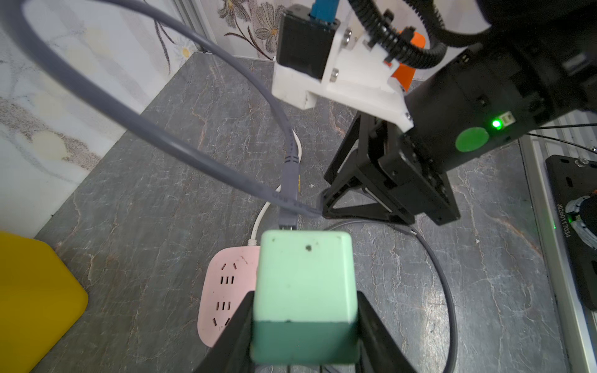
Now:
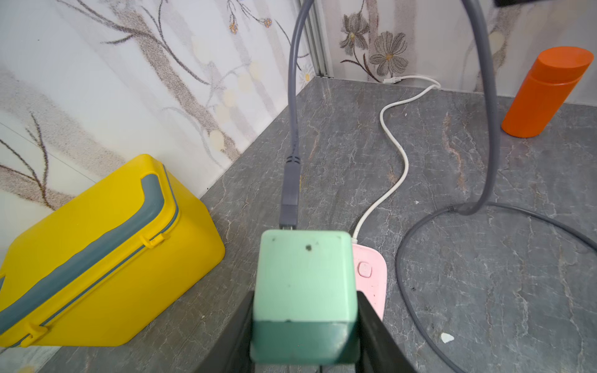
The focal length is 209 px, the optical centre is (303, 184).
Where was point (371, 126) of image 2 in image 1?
[263, 109]
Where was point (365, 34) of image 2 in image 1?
[244, 4]
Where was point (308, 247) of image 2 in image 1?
moved
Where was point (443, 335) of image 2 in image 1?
hidden
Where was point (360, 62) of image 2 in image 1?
[246, 37]
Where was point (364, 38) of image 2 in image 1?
[244, 8]
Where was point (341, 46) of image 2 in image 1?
[221, 15]
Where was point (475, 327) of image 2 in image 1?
[366, 292]
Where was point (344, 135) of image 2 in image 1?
[235, 122]
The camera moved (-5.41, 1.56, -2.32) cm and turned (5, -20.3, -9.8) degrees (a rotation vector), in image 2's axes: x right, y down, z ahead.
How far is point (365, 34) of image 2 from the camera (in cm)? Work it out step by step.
In image 1: (244, 4)
Lens distortion: small, but non-square pixels can throw off triangulation
Depth by eye ≈ 54.9 cm
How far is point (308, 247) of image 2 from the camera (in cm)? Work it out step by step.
In image 1: it moved, so can't triangulate
Depth by eye ≈ 8.1 cm
